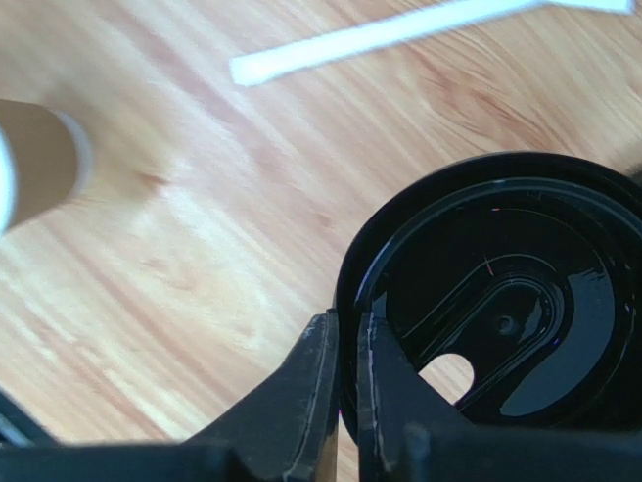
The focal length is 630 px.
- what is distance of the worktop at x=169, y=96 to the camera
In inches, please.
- 15.2 in
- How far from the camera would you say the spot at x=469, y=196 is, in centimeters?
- 14.3 cm
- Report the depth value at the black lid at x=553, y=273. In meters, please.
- 0.150 m
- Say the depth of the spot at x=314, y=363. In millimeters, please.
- 110 mm
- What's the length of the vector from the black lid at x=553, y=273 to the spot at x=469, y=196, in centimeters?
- 3.0 cm
